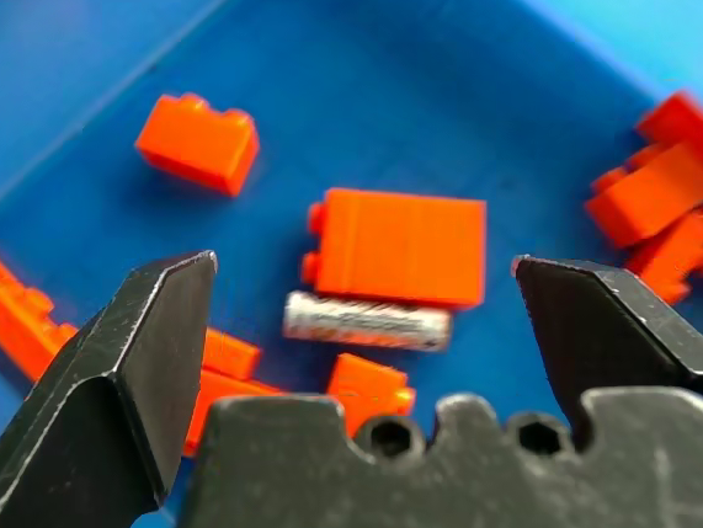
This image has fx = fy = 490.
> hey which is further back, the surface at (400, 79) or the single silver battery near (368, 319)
the surface at (400, 79)
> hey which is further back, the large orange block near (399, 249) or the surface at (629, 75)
the surface at (629, 75)
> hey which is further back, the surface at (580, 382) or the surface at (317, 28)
the surface at (317, 28)
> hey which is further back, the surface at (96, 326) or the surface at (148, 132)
the surface at (148, 132)
